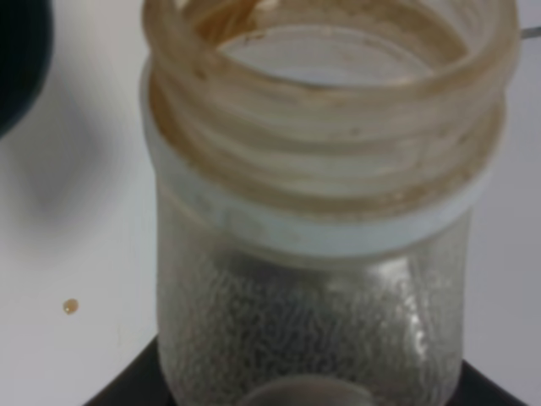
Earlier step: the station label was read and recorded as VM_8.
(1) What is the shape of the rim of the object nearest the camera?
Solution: The rim is round.
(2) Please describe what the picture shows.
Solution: The picture shows a close view of an uncovered, clear jar with a threaded neck and brownish residue around its rim, standing over a pale surface with a small brown spot on it and a dark object at the upper left.
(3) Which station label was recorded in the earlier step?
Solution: VM_8
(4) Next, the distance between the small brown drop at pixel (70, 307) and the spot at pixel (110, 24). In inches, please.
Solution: 4.6
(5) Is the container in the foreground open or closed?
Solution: The container is open, with no lid on it.
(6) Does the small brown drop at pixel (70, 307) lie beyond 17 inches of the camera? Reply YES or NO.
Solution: NO
